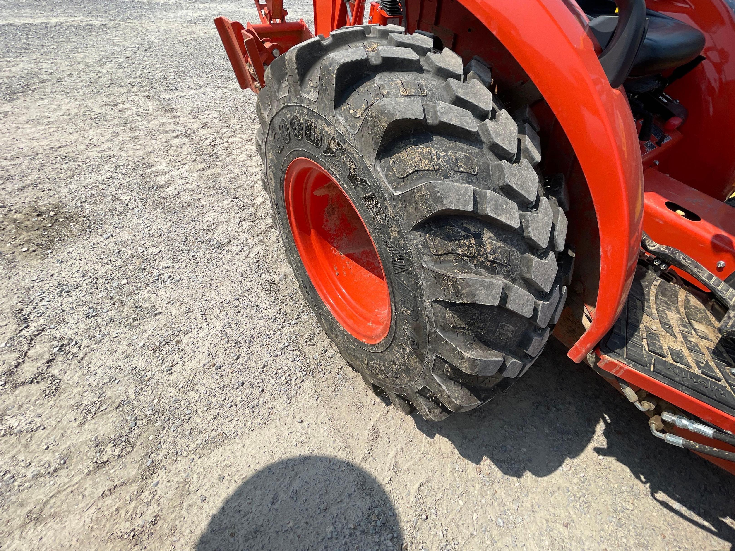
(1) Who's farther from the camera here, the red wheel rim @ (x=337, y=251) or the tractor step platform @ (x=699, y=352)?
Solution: red wheel rim
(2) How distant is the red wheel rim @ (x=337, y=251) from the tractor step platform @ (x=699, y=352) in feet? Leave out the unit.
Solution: 2.9
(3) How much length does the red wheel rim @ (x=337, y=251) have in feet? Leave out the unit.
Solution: 1.7
